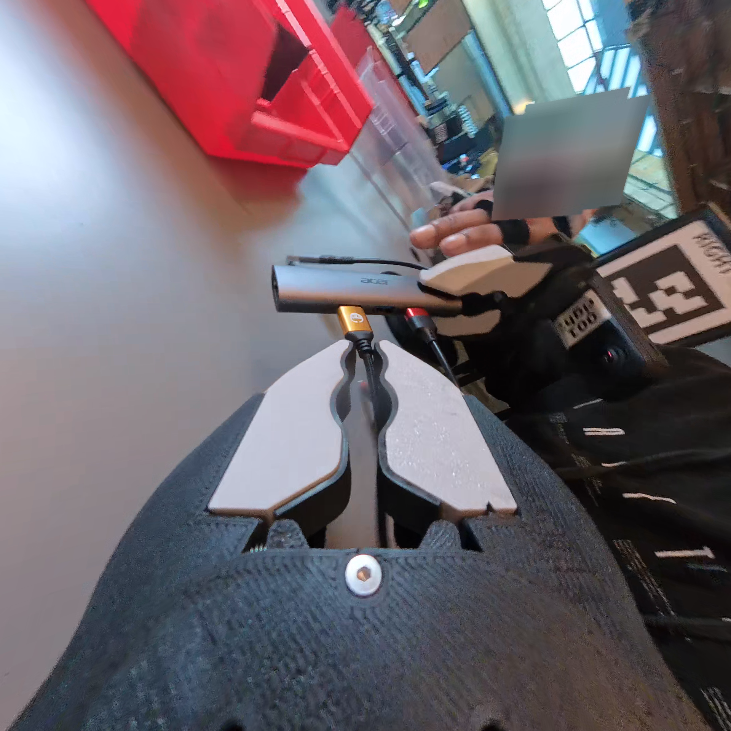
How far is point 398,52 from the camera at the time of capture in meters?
2.619

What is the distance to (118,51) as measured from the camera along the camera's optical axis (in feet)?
0.753

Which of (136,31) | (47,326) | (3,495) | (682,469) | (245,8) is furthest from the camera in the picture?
(682,469)

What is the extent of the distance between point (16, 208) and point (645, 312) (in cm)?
85.0

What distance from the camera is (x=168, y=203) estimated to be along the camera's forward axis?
0.203 metres

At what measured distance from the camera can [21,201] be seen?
0.460 ft

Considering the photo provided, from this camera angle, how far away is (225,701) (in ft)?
0.125

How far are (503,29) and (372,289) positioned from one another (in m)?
6.782

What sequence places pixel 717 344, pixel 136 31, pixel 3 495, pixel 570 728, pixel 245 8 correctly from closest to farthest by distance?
pixel 570 728 < pixel 3 495 < pixel 245 8 < pixel 136 31 < pixel 717 344

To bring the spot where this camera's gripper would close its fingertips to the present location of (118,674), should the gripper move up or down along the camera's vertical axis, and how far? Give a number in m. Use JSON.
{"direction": "down", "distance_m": 0.049}

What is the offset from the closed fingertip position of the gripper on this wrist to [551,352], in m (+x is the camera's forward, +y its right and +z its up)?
(0.259, 0.245, 0.008)

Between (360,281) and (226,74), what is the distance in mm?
192

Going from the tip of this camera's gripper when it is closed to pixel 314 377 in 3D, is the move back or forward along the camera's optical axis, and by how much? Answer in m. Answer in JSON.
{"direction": "back", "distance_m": 0.042}

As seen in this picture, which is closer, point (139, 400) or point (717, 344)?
point (139, 400)

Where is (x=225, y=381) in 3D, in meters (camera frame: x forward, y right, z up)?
(0.179, -0.082, -0.009)

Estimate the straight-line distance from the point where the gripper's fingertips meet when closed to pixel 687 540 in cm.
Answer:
28.6

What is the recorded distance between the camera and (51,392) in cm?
12.0

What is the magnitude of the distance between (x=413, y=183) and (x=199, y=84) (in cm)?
58.5

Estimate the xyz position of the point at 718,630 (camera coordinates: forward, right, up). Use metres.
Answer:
(0.192, 0.222, -0.166)

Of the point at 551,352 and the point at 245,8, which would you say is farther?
the point at 551,352

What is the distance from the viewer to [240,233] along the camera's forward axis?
0.244 metres

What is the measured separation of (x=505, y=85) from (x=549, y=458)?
6.616 meters

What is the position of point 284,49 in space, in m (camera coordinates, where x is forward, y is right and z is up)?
(0.329, -0.087, 0.339)

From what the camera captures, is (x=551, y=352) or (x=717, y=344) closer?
(x=551, y=352)

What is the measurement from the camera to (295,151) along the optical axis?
11.66 inches

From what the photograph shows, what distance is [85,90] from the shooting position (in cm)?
19.2

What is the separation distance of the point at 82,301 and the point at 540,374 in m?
0.458
